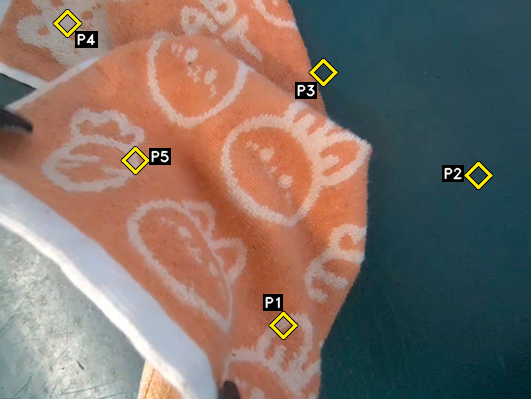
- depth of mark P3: 205 millimeters.
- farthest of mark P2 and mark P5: Mark P2.
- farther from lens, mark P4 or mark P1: Mark P4.
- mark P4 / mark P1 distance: 184 millimeters.
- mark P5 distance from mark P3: 120 millimeters.
